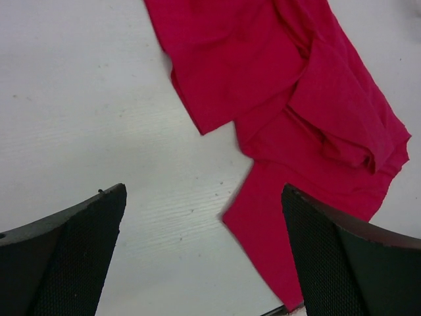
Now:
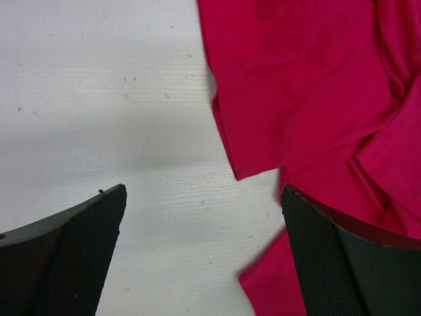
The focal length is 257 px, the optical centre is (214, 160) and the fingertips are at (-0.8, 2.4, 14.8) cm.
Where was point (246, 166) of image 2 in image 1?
[207, 124]
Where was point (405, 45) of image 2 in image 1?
[299, 21]
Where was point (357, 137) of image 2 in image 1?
[283, 88]
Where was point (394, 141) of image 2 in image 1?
[312, 88]
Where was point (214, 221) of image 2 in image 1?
[189, 173]
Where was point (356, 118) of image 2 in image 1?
[279, 75]
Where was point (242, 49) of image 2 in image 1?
[185, 35]
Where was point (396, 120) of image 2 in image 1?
[309, 73]
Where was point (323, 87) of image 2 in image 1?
[250, 55]
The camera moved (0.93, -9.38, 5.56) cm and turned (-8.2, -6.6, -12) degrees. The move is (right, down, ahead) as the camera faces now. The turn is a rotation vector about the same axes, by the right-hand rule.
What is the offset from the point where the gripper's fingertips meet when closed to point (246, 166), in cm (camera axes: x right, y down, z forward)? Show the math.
Match in image 1: (207, 124)
Lens distortion: small
With the camera's turn undone = (207, 124) rotated by (8.2, 6.6, 12) degrees = (249, 88)
Parallax in y = 88 - 166 = -78 px
Pixels from centre = 88 - 160 = -72 px
Depth = (focal length * move down - pixels from centre * move ahead) / parallax = (257 * (-9.38) - (-72) * 5.56) / (-78) = (-2410.66 - (-400.32)) / (-78) = -2010.34 / (-78) = 25.8 cm
Right of the camera = (x - centre x) * depth / focal length = (246 - 214) * 25.8 / 257 = 3.2 cm
Down from the camera = (y - centre y) * depth / focal length = (166 - 160) * 25.8 / 257 = 0.6 cm
From the fingertips = (right, down, depth) - fingertips = (3.2, 0.6, 25.8) - (-0.8, 2.4, 14.8) = (4.0, -1.8, 11.0) cm
Would closing now pinch that exact spot? no
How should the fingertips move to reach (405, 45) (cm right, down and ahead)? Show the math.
Match in image 1: (299, 21)
Lens distortion: small
With the camera's turn undone = (299, 21) rotated by (8.2, 6.6, 12) degrees = (379, -12)
Parallax in y = -12 - 45 = -57 px
Pixels from centre = -12 - 160 = -172 px
Depth = (focal length * move down - pixels from centre * move ahead) / parallax = (257 * (-9.38) - (-172) * 5.56) / (-57) = (-2410.66 - (-956.32)) / (-57) = -1454.34 / (-57) = 25.5 cm
Right of the camera ~ 19.2 cm
Down from the camera ~ -11.4 cm
From the fingertips = (right, down, depth) - fingertips = (19.2, -11.4, 25.5) - (-0.8, 2.4, 14.8) = (20.0, -13.8, 10.7) cm
Would closing now pinch that exact spot? no
